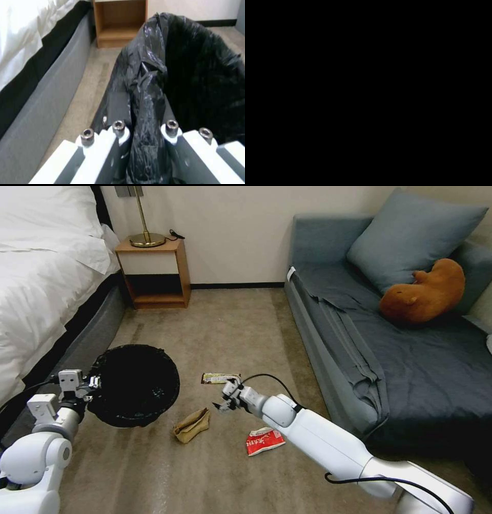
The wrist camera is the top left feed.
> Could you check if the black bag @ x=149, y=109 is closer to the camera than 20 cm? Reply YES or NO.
YES
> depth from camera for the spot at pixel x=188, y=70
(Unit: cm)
About 18.5 cm from the camera.
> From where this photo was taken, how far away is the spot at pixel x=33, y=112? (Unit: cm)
Its depth is about 54.9 cm.
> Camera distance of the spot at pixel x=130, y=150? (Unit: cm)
It's about 9.6 cm away.
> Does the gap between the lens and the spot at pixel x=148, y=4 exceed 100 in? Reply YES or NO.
NO
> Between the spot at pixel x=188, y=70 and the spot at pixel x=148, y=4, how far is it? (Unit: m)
Approximately 1.373 m.
